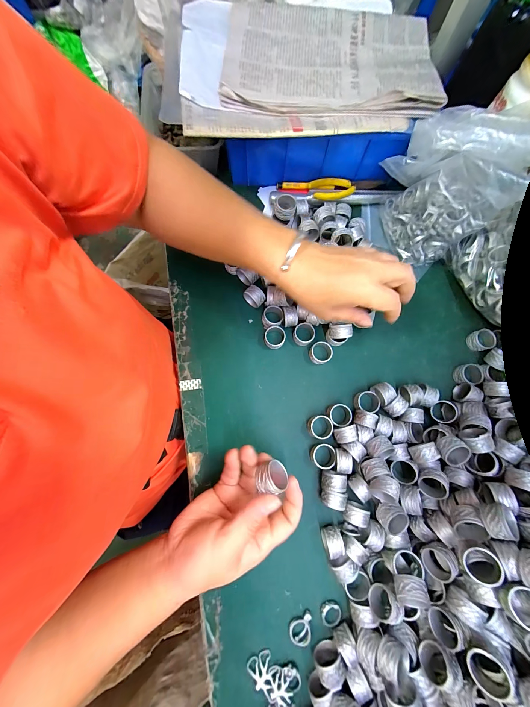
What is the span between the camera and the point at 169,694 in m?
0.320

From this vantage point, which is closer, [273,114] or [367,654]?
[367,654]

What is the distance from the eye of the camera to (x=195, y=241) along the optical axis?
0.263m

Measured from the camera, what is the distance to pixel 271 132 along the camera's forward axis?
0.934 feet

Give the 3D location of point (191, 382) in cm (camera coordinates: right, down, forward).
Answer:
(-9.4, 3.7, 31.2)

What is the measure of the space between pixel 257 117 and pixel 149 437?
393 mm

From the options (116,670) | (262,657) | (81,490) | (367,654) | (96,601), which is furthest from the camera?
(116,670)

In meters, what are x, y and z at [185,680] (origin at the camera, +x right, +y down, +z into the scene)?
(-0.110, 0.450, 0.335)

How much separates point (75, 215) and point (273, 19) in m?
0.397

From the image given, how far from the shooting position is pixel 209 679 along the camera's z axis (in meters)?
0.243

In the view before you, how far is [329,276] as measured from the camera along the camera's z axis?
0.218 meters

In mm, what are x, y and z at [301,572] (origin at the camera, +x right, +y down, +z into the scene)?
(41, 243, 270)

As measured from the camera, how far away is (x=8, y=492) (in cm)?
13.5

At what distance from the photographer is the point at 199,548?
19.3cm

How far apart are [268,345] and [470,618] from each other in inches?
12.30

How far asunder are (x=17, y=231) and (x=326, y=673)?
0.430 meters

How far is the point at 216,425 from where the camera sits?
0.993ft

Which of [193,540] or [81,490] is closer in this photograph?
[81,490]

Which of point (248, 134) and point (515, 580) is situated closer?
point (515, 580)

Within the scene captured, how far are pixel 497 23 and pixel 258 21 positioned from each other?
11.10 inches

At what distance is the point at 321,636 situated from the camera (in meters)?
0.256

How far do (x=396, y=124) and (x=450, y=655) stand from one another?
0.544 m

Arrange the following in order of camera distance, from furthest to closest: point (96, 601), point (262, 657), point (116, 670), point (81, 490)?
point (116, 670) → point (262, 657) → point (96, 601) → point (81, 490)
